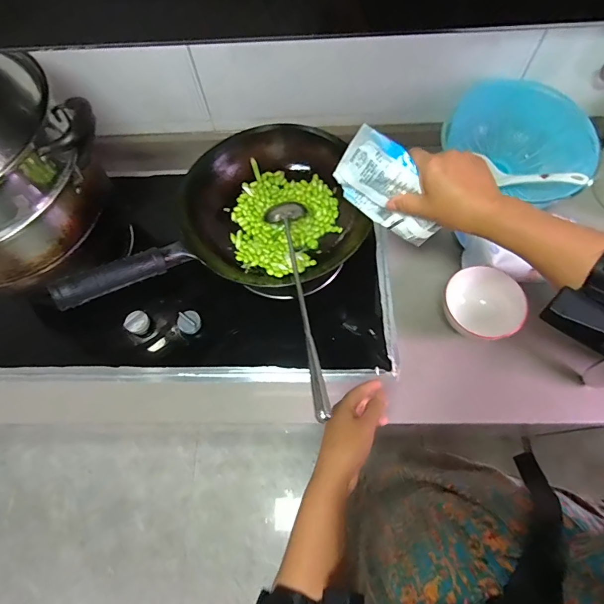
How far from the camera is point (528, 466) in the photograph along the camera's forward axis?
1.519ft

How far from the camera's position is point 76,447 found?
1344mm

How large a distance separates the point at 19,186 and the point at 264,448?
1.073 metres

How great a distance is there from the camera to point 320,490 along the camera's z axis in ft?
1.324

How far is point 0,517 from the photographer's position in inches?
57.10

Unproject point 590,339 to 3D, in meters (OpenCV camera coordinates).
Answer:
(0.251, 0.032, 0.331)

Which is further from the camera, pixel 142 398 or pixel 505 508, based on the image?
pixel 142 398

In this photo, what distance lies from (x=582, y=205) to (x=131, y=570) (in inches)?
62.42

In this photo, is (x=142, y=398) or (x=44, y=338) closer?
(x=44, y=338)

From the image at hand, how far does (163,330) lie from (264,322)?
1.015ft

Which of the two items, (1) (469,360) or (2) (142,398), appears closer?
(1) (469,360)

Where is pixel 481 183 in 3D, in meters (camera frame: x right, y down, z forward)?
(0.187, -0.124, 0.397)

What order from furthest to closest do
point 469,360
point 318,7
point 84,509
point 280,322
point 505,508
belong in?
point 84,509 > point 280,322 > point 469,360 > point 318,7 > point 505,508

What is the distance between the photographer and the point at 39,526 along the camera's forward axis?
1.297 m

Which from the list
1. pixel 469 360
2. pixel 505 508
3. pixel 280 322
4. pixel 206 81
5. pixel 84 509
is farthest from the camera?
pixel 84 509

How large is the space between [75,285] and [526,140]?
80.8 cm

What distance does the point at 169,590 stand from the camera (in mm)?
1183

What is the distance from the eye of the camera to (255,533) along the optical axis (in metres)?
1.255

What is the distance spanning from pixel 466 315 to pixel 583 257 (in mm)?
320

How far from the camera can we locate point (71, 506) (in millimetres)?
1304

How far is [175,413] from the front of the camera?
136.5 centimetres

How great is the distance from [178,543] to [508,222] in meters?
1.366

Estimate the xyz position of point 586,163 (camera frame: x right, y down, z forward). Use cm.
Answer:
(52.2, -25.4, 69.7)
